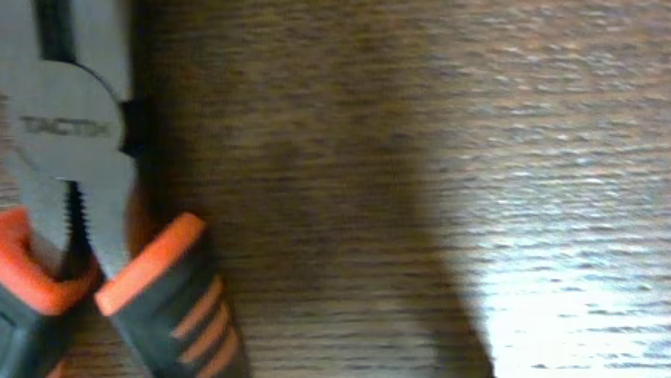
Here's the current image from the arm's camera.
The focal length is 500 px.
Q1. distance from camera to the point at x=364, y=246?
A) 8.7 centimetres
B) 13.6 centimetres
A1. A

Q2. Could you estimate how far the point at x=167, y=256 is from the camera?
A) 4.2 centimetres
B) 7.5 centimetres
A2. B

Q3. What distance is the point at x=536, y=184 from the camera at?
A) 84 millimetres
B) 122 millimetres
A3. A

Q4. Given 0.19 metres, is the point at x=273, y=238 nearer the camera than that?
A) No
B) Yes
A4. B

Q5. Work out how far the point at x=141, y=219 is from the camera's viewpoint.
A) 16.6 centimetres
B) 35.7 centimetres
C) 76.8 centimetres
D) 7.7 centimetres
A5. D

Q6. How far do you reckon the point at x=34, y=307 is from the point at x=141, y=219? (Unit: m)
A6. 0.021 metres.

